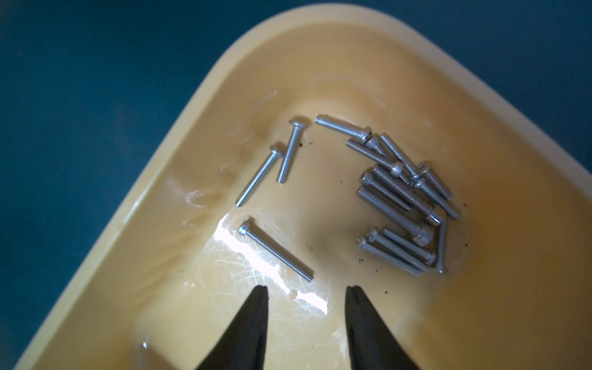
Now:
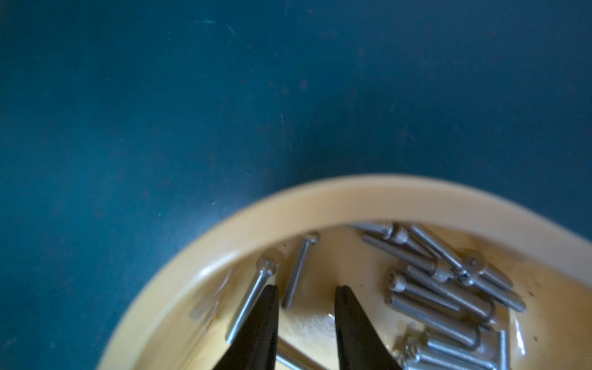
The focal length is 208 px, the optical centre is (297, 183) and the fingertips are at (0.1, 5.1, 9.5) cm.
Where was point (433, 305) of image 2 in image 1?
[391, 202]
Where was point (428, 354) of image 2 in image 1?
[382, 238]
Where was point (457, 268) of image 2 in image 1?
[411, 174]
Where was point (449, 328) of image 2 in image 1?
[400, 219]
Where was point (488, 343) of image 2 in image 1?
[428, 235]
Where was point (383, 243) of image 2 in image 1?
[359, 146]
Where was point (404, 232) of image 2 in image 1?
[376, 140]
